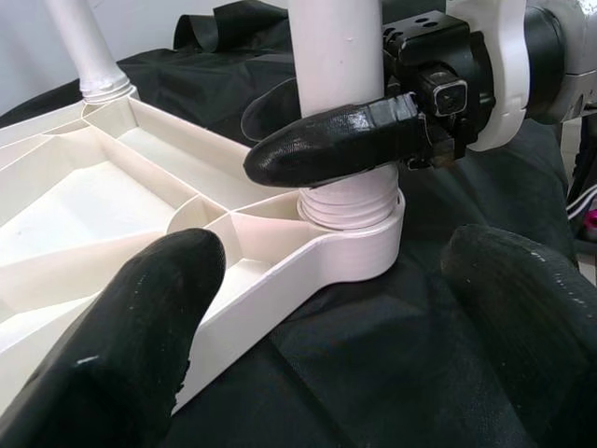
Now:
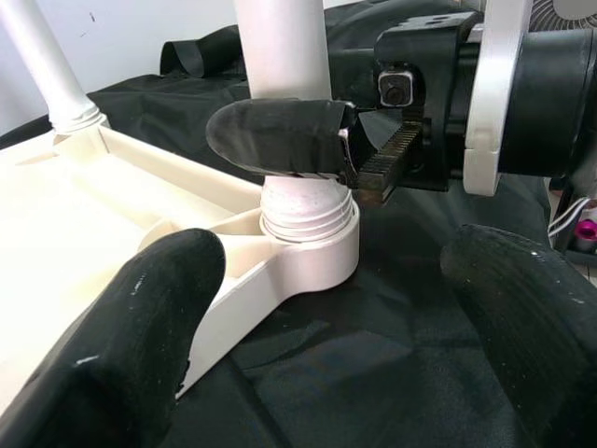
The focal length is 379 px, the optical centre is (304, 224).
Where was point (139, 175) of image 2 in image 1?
[168, 150]
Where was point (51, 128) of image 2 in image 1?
[82, 98]
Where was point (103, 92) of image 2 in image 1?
[130, 62]
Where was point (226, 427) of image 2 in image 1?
[263, 412]
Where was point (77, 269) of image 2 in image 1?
[110, 243]
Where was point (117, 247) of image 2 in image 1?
[148, 223]
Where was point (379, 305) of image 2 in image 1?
[418, 298]
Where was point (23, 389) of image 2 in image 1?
on the gripper
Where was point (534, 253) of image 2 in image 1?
on the gripper
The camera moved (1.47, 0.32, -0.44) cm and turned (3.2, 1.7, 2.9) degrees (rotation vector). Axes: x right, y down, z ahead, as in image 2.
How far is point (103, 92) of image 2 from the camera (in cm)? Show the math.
Match in image 1: (130, 62)
Lens distortion: small
Corrected for the turn = (130, 62) rotated by (-3.2, -1.7, -2.9) degrees = (113, 93)
Shift in x = 113 − 103 = 10 px
Pixels from centre = 113 − 304 = -191 px
Depth = (focal length × move right − pixels from centre × move ahead) ÷ shift = (379 × 1.47 − (-191) × (-0.44)) ÷ 10 = (557.13 − 84.04) ÷ 10 = 473.09 ÷ 10 = 47.3 cm
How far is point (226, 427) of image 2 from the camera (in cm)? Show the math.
Match in image 1: (263, 412)
Lens distortion: small
Corrected for the turn = (263, 412) rotated by (-3.2, -1.7, -2.9) degrees = (261, 442)
Shift in x = 261 − 226 = 35 px
Pixels from centre = 261 − 304 = -43 px
Depth = (focal length × move right − pixels from centre × move ahead) ÷ shift = (379 × 1.47 − (-43) × (-0.44)) ÷ 35 = (557.13 − 18.92) ÷ 35 = 538.21 ÷ 35 = 15.4 cm
